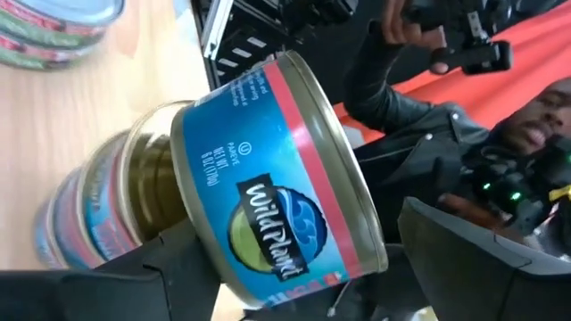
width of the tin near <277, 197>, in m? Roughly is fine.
Around 0.05 m
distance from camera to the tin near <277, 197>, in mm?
Around 74 mm
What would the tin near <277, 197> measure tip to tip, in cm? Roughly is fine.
Around 7 cm
